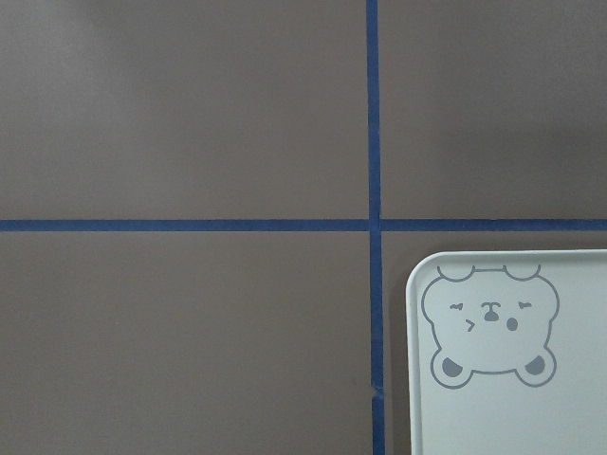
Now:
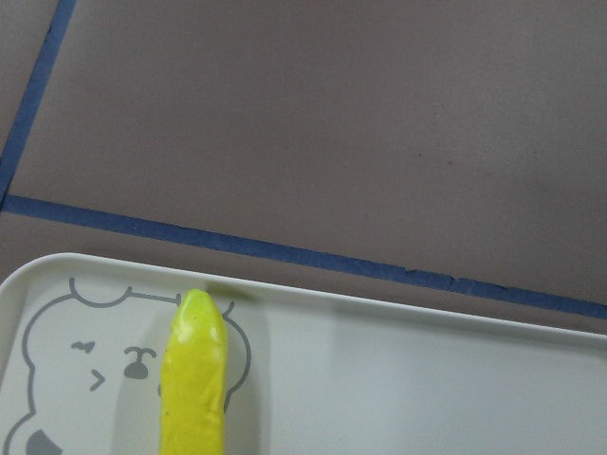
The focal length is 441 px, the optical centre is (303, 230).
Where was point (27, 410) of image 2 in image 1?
[437, 348]
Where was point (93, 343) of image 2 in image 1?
[461, 304]
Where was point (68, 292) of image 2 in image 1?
[438, 275]
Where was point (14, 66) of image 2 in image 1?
[356, 131]
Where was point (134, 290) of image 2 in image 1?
[476, 267]
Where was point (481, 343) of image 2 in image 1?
out of view
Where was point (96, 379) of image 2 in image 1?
[469, 325]
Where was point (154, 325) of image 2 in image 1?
[494, 287]
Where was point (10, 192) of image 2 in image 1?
[382, 217]
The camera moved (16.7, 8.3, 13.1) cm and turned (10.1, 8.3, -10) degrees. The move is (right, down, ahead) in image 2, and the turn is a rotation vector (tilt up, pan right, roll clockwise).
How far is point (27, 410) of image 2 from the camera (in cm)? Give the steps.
Same point in image 1: (437, 348)
Lens distortion: small
Corrected for the turn = (437, 348) rotated by (-10.1, -8.3, 10) degrees = (347, 448)
Disparity in x = 347 - 27 = 320 px
Pixels from centre = 347 - 303 = 44 px
Depth = (focal length * move right - pixels from centre * move ahead) / disparity = (441 * 16.7 - 44 * 13.1) / 320 = (7364.7 - 576.4) / 320 = 6788.3 / 320 = 21.2 cm
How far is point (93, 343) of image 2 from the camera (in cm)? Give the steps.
Same point in image 1: (461, 304)
Lens distortion: small
Corrected for the turn = (461, 304) rotated by (-10.1, -8.3, 10) degrees = (376, 404)
Disparity in x = 376 - 93 = 283 px
Pixels from centre = 376 - 303 = 73 px
Depth = (focal length * move right - pixels from centre * move ahead) / disparity = (441 * 16.7 - 73 * 13.1) / 283 = (7364.7 - 956.3) / 283 = 6408.4 / 283 = 22.6 cm
